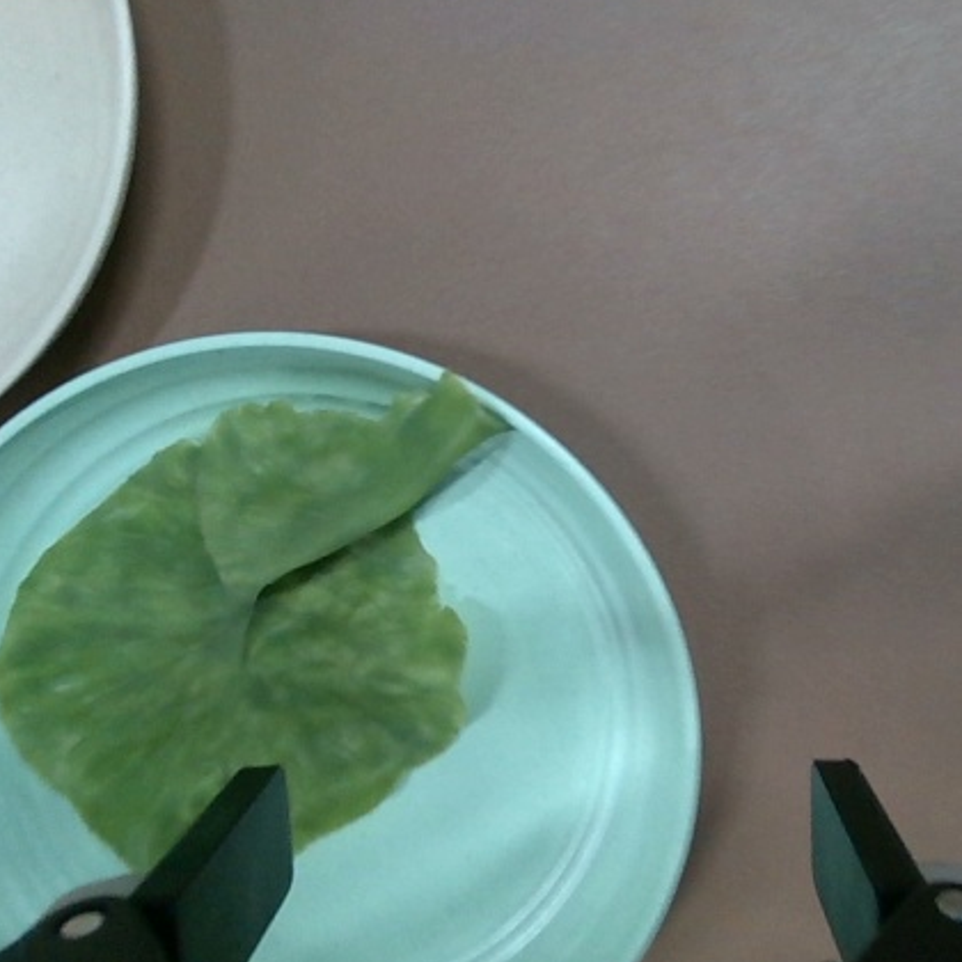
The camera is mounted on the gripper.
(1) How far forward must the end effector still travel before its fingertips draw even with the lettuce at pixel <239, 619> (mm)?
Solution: 48 millimeters.
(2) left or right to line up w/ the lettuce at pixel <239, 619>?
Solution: Left.
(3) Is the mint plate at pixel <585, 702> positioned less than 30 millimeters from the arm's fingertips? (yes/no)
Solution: No.
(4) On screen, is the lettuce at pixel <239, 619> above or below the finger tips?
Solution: Above.
